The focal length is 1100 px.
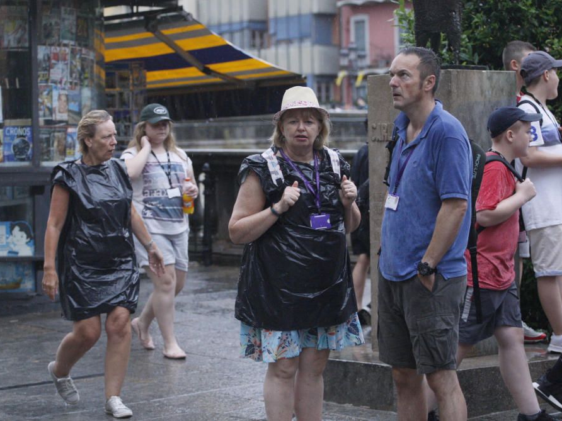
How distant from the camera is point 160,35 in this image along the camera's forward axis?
1371 cm

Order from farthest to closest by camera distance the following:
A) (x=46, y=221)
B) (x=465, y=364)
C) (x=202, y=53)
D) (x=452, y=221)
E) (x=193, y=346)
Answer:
(x=202, y=53) > (x=46, y=221) > (x=193, y=346) > (x=465, y=364) > (x=452, y=221)

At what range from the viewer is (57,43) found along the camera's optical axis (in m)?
10.3

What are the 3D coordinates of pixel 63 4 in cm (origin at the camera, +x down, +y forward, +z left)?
(-195, 1036, 205)

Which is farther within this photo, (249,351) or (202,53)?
(202,53)

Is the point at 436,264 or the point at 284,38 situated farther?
the point at 284,38

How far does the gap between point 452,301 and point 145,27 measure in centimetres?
957

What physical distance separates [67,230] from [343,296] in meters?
2.02

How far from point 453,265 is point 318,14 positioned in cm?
6921

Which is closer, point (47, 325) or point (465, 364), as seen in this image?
point (465, 364)

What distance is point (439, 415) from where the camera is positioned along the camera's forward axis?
487 cm

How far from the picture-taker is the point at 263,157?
201 inches

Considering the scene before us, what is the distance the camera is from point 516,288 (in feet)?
19.0

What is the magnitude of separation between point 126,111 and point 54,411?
648 cm

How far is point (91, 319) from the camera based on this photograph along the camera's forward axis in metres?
6.37

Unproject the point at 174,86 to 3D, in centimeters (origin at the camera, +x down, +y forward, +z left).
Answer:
(-171, 1517, 147)

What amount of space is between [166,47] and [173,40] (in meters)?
0.30

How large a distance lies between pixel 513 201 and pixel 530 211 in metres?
1.30

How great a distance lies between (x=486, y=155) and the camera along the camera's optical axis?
570 cm

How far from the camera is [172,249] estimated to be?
8243mm

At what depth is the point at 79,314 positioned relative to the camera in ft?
20.8

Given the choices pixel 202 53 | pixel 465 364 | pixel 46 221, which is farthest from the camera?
pixel 202 53

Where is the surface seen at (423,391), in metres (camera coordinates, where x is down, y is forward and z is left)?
(0.82, 5.00, -0.65)
